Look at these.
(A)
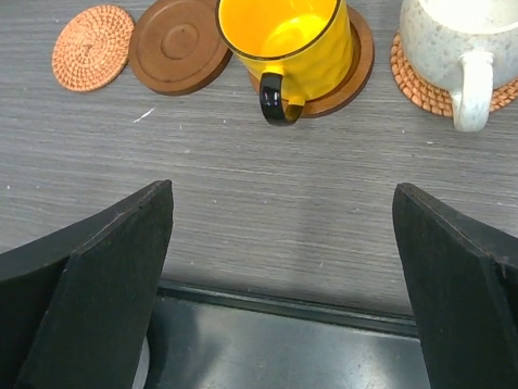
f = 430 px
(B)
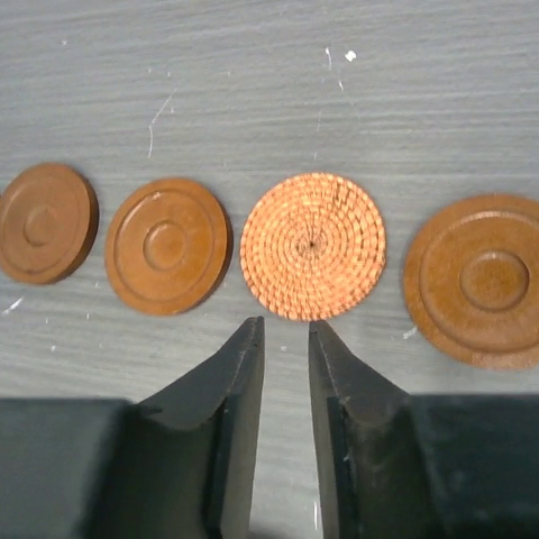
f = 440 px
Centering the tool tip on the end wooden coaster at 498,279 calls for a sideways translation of 12.9 cm right.
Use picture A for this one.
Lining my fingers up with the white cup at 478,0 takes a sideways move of 13.5 cm right.
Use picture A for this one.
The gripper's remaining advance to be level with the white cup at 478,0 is 18.1 cm.
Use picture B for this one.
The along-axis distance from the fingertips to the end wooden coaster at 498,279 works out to 9.0 cm.
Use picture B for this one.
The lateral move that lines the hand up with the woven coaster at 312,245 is 1.7 cm right.
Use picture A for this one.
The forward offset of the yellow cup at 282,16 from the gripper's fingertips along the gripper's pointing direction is 22.5 cm.
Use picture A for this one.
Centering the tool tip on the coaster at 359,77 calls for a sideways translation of 6.0 cm right.
